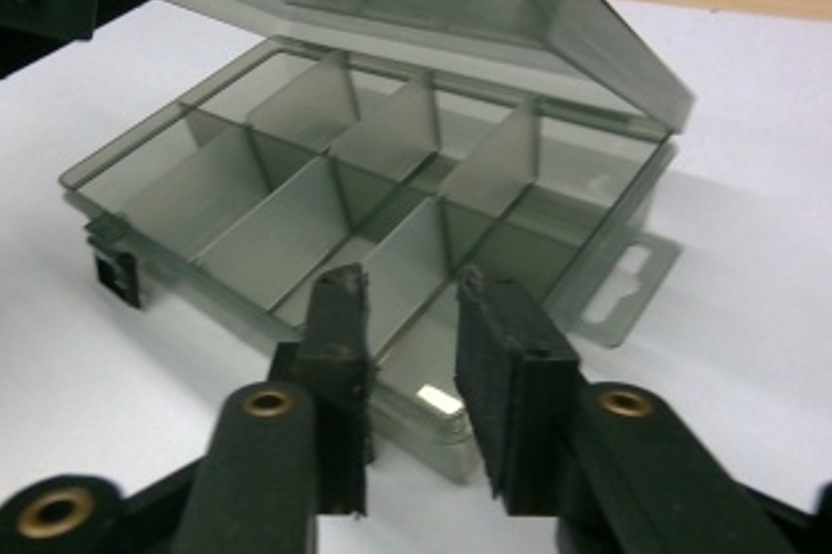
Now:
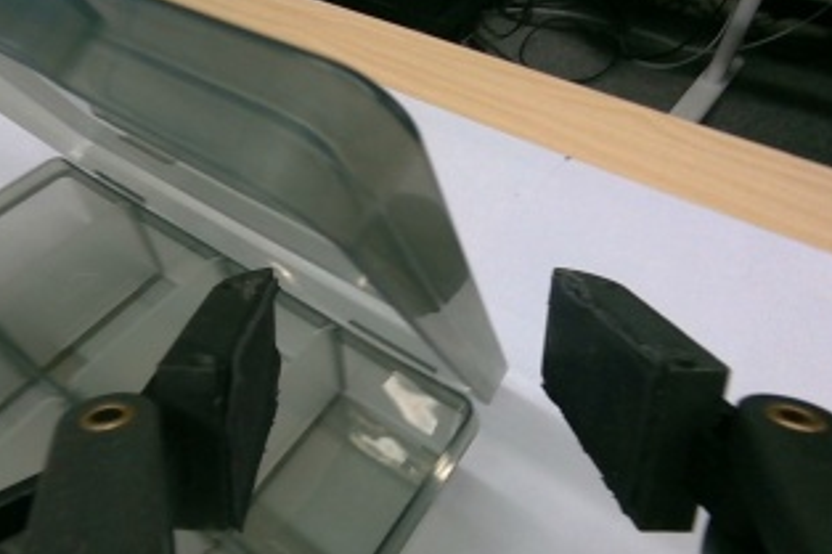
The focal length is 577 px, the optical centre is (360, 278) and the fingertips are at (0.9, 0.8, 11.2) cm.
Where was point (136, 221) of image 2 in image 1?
[339, 68]
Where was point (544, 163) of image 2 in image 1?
[691, 16]
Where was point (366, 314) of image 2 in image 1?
[558, 86]
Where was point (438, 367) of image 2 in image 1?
[631, 114]
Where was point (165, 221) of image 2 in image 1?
[368, 57]
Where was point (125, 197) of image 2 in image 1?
[327, 53]
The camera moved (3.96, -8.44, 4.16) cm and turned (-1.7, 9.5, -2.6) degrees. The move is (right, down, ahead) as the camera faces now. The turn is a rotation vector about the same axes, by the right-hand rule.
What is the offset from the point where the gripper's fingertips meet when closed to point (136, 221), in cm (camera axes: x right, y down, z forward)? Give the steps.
Same point in image 1: (339, 68)
Lens distortion: small
Without the rotation = (339, 68) rotated by (1.7, -9.5, 2.6) degrees = (251, 41)
Parallax in y = 41 - 221 = -180 px
Pixels from centre = 41 - 278 = -237 px
Depth = (focal length · move down - pixels from centre · move ahead) / parallax = (577 · (-8.44) - (-237) · 4.16) / (-180) = (-4869.88 - (-985.92)) / (-180) = -3883.96 / (-180) = 21.6 cm
Right of the camera = (x - centre x) · depth / focal length = (136 - 360) · 21.6 / 577 = -8.4 cm
Down from the camera = (y - centre y) · depth / focal length = (221 - 278) · 21.6 / 577 = -2.1 cm
Offset = (right, down, depth) - fingertips = (-8.4, -2.1, 21.6) - (0.9, 0.8, 11.2) = (-9.3, -2.9, 10.4) cm
Would closing now pinch that exact spot? no
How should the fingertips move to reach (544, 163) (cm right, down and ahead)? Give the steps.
Same point in image 1: (691, 16)
Lens distortion: small
Without the rotation = (691, 16) rotated by (1.7, -9.5, 2.6) degrees = (588, 29)
Parallax in y = 29 - 163 = -134 px
Pixels from centre = 29 - 278 = -249 px
Depth = (focal length · move down - pixels from centre · move ahead) / parallax = (577 · (-8.44) - (-249) · 4.16) / (-134) = (-4869.88 - (-1035.84)) / (-134) = -3834.04 / (-134) = 28.6 cm
Right of the camera = (x - centre x) · depth / focal length = (544 - 360) · 28.6 / 577 = 9.1 cm
Down from the camera = (y - centre y) · depth / focal length = (163 - 278) · 28.6 / 577 = -5.7 cm
Offset = (right, down, depth) - fingertips = (9.1, -5.7, 28.6) - (0.9, 0.8, 11.2) = (8.2, -6.5, 17.4) cm
Would closing now pinch that exact spot? no
